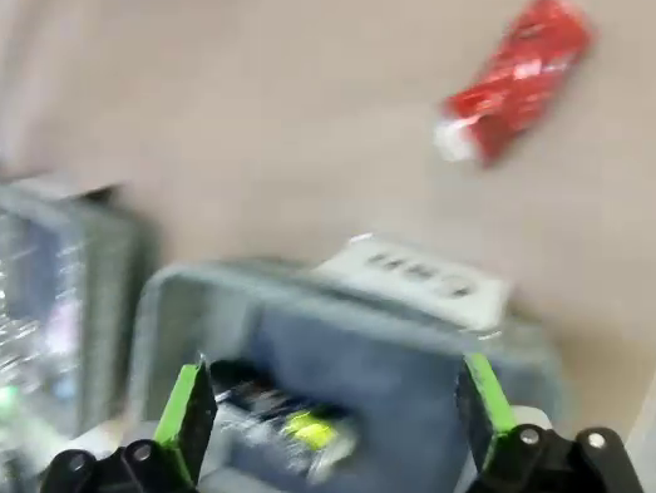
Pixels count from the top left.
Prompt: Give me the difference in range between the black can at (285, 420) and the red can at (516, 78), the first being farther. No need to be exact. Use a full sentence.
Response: The difference in camera distance, the black can at (285, 420) minus the red can at (516, 78), is 5cm.

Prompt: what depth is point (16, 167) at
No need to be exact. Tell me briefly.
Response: The depth at point (16, 167) is 54cm.

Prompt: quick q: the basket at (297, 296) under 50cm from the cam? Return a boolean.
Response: true

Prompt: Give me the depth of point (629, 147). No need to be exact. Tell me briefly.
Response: Point (629, 147) is at a depth of 26cm.

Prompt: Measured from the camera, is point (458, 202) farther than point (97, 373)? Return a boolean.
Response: false

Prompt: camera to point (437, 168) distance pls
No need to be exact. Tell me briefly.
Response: The z-distance from the camera to point (437, 168) is 32cm.

